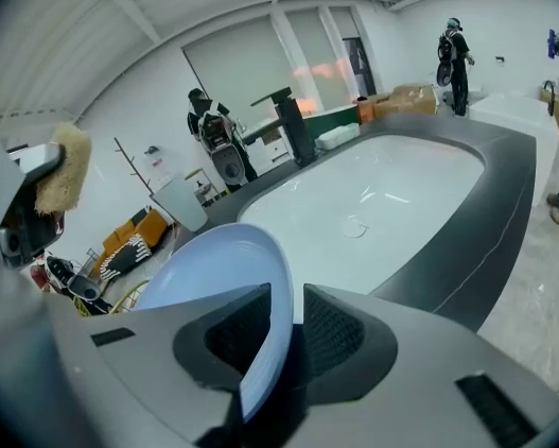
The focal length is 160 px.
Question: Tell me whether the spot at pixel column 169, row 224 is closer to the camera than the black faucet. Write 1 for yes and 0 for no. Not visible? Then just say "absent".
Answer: 0

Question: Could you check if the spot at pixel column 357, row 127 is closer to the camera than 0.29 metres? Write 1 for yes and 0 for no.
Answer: 0

